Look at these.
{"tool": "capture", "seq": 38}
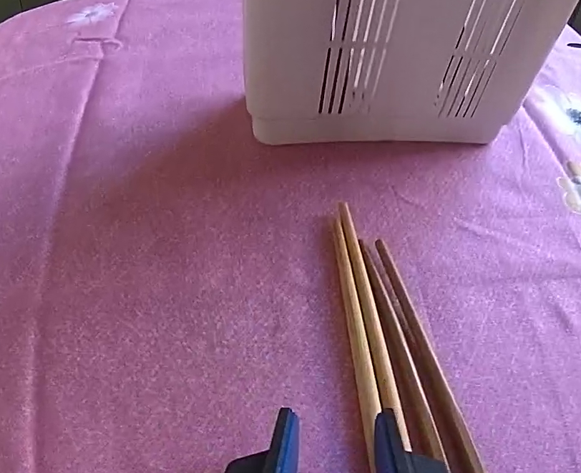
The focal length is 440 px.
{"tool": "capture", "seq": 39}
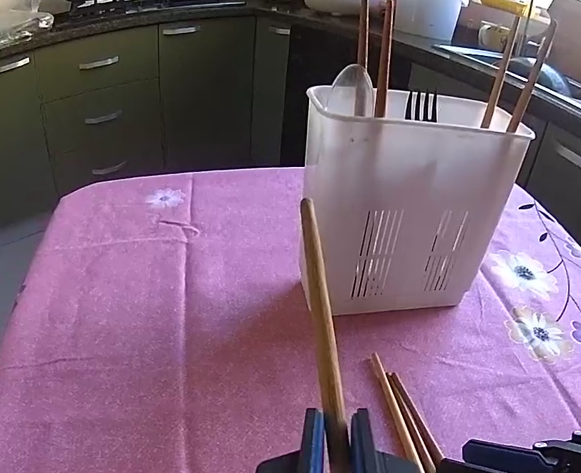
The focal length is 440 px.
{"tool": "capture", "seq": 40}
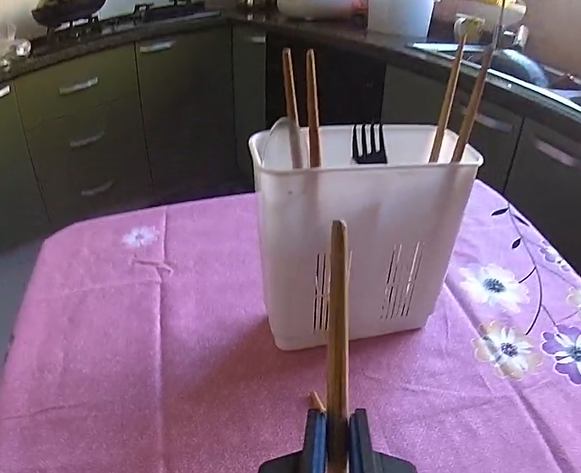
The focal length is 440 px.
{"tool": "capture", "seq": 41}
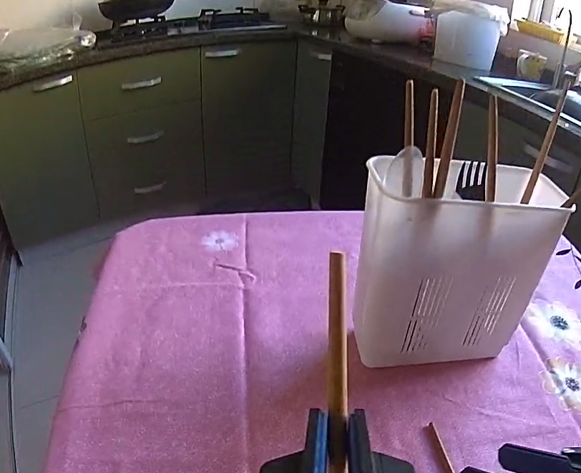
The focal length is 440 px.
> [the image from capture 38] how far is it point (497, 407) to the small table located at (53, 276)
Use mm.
181 mm.
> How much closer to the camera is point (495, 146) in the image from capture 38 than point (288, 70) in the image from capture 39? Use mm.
1322 mm.
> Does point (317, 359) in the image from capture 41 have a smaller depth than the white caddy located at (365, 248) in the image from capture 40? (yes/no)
No.
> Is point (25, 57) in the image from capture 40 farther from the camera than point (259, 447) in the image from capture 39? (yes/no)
Yes.
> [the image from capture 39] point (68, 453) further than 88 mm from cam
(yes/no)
Yes.
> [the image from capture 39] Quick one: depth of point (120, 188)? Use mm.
481 mm.
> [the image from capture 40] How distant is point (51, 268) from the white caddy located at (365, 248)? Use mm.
344 mm.
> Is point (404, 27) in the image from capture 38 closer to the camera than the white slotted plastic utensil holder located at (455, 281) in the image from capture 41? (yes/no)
Yes.
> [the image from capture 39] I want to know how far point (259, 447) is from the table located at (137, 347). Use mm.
115 mm.
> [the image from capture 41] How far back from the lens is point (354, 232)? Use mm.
512 mm.
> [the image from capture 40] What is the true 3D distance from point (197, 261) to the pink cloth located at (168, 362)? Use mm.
129 mm.
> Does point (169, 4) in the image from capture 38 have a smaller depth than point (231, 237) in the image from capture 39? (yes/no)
Yes.
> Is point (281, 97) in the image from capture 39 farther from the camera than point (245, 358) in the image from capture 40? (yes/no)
Yes.
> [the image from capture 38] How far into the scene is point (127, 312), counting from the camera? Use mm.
155 mm.
